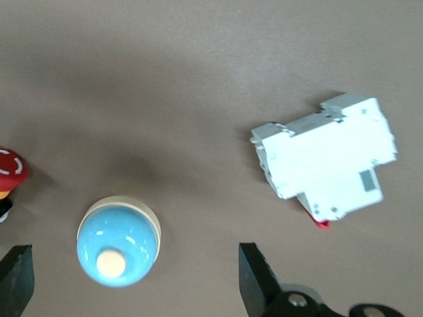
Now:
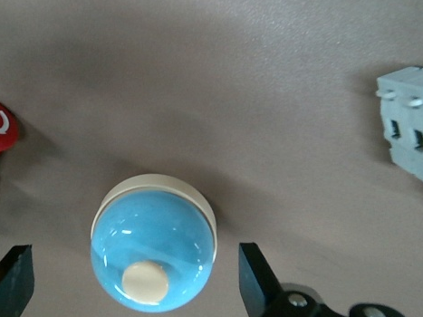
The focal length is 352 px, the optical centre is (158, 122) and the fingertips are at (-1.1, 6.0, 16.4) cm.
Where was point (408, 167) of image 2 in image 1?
[270, 184]
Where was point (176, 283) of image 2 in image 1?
[131, 265]
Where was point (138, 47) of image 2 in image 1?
[104, 115]
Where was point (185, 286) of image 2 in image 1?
[137, 267]
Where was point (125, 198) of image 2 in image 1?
[98, 212]
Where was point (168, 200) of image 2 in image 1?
[126, 212]
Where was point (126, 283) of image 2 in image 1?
[99, 266]
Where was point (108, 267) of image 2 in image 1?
[88, 257]
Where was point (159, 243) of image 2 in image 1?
[120, 239]
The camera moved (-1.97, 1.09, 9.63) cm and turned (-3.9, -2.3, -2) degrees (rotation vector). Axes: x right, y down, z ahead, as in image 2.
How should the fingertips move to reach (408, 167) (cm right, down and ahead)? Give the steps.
Same point in image 1: (270, 184)
Lens distortion: small
Without the rotation = (270, 184) rotated by (3.9, 2.3, 2) degrees = (283, 164)
Shift in x = 283 − 408 = -125 px
Pixels from centre = 283 − 158 = 125 px
Depth = (focal length × move right − pixels from centre × move ahead) / shift = (352 × (-1.97) − 125 × 9.63) / (-125) = (-693.44 − 1203.75) / (-125) = -1897.19 / (-125) = 15.2 cm
Right of the camera = (x − centre x) × depth / focal length = (408 − 158) × 15.2 / 352 = 10.8 cm
Down from the camera = (y − centre y) × depth / focal length = (167 − 122) × 15.2 / 352 = 1.9 cm
Offset = (right, down, depth) − fingertips = (10.8, 1.9, 15.2) − (-1.1, 6.0, 16.4) = (11.9, -4.1, -1.2) cm
Would closing now pinch that exact spot? no
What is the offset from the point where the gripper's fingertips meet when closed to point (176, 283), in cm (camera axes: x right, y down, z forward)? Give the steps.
Same point in image 1: (131, 265)
Lens distortion: small
Without the rotation = (131, 265) rotated by (3.9, 2.3, 2) degrees = (141, 237)
Shift in y = 237 − 283 = -46 px
Pixels from centre = 237 − 122 = 115 px
Depth = (focal length × move down − pixels from centre × move ahead) / shift = (352 × 1.09 − 115 × 9.63) / (-46) = (383.68 − 1107.45) / (-46) = -723.77 / (-46) = 15.7 cm
Right of the camera = (x − centre x) × depth / focal length = (176 − 158) × 15.7 / 352 = 0.8 cm
Down from the camera = (y − centre y) × depth / focal length = (283 − 122) × 15.7 / 352 = 7.2 cm
Offset = (right, down, depth) − fingertips = (0.8, 7.2, 15.7) − (-1.1, 6.0, 16.4) = (1.9, 1.2, -0.7) cm
Would closing now pinch that exact spot? maybe
